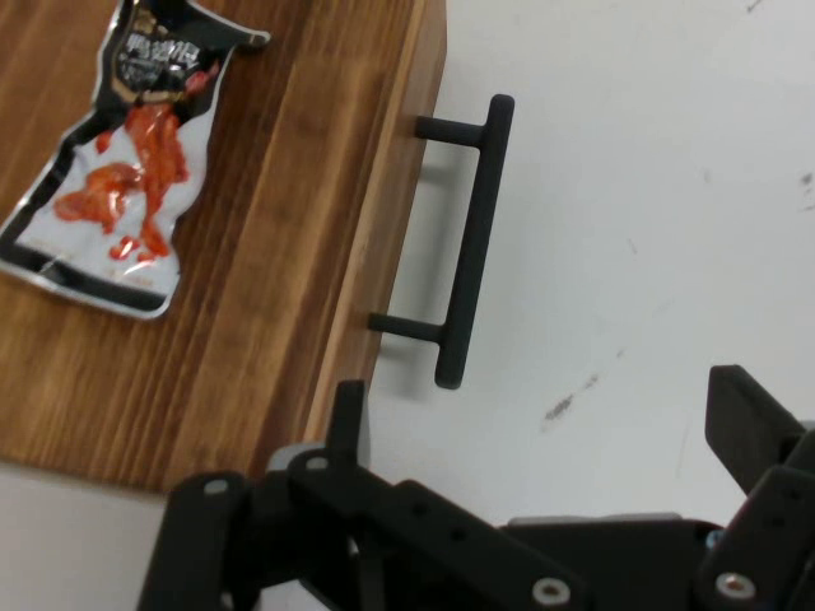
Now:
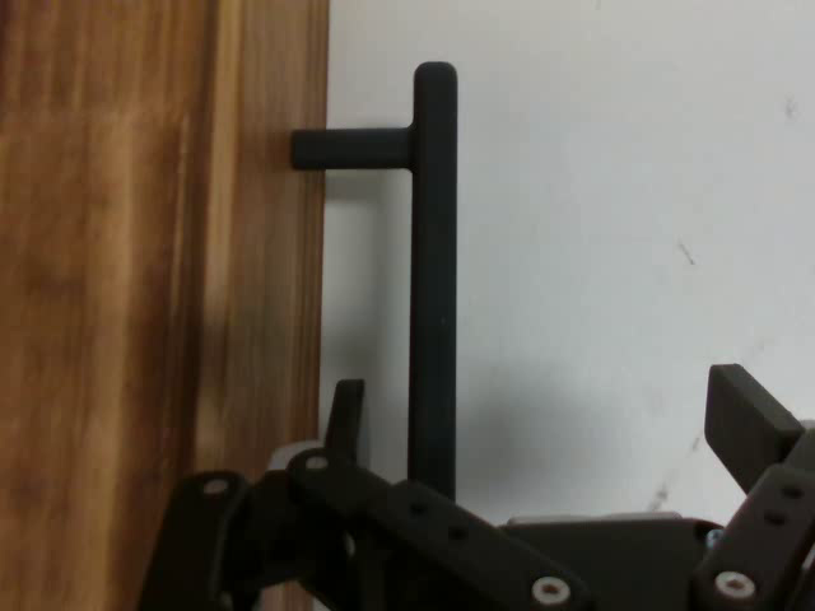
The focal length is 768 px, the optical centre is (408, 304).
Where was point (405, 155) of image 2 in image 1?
[477, 140]
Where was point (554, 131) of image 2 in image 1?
[561, 165]
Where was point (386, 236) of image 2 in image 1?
[449, 203]
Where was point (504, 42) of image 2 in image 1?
[541, 113]
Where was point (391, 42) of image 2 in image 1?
[474, 100]
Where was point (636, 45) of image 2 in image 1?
[617, 129]
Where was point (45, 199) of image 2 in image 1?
[311, 95]
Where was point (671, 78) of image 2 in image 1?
[635, 150]
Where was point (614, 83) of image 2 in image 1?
[601, 147]
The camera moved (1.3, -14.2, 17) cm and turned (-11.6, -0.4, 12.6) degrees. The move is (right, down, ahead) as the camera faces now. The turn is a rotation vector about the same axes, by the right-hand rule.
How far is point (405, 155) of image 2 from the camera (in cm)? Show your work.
In image 1: (477, 140)
Lens distortion: small
Without the rotation = (477, 140) rotated by (11.6, 0.4, -12.6) degrees = (429, -44)
Disparity in y = -44 - 155 = -199 px
Pixels from centre = -44 - 304 = -348 px
Depth = (focal length × move down - pixels from centre × move ahead) / disparity = (768 × (-14.2) - (-348) × 17) / (-199) = (-10905.6 - (-5916)) / (-199) = -4989.6 / (-199) = 25.1 cm
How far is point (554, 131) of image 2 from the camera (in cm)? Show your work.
In image 1: (561, 165)
Lens distortion: small
Without the rotation = (561, 165) rotated by (11.6, 0.4, -12.6) degrees = (523, -37)
Disparity in y = -37 - 131 = -168 px
Pixels from centre = -37 - 304 = -341 px
Depth = (focal length × move down - pixels from centre × move ahead) / disparity = (768 × (-14.2) - (-341) × 17) / (-168) = (-10905.6 - (-5797)) / (-168) = -5108.6 / (-168) = 30.4 cm
